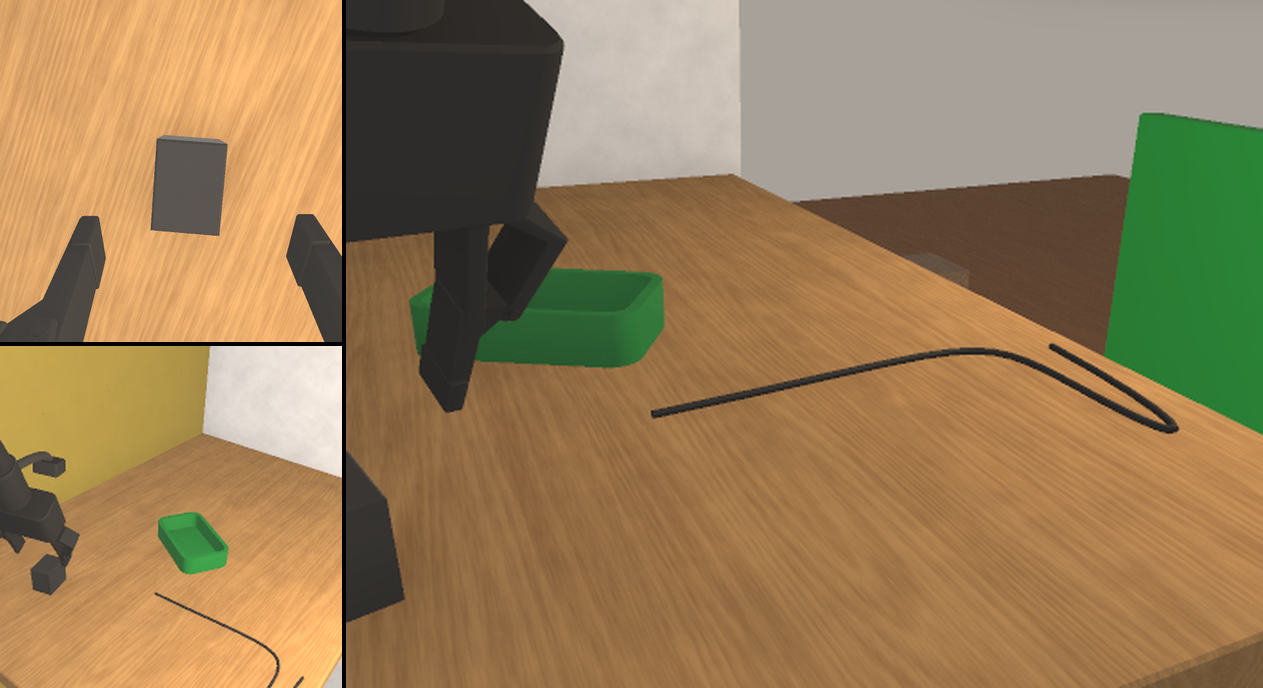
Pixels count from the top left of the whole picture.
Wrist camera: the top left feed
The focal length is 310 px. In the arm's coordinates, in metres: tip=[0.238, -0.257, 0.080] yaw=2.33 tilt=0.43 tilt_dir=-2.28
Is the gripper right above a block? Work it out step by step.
Block: pixel (188, 185)
Going straight down, the gripper lands at: (195, 214)
Error right in the picture ≈ -0.004 m
Error up in the picture ≈ 0.016 m
Picture right, in the arm's axes = (cos(yaw), sin(yaw)) = (cos(2.33), sin(2.33)) = (-0.688, 0.725)
Picture up, in the arm's axes = (-sin(yaw), cos(yaw)) = (-0.725, -0.688)
Move = error right × picture right + error up × picture up = -0.004 × (-0.688, 0.725) + 0.016 × (-0.725, -0.688) = (-0.009, -0.014) m
Target = tip + move = (0.238, -0.257) + (-0.009, -0.014) = (0.229, -0.271) m
Distance to move = √((-0.009)² + (-0.014)²) = 0.017 m
Lined up (within 0.02 m)? 0.017 < 0.02, so yes
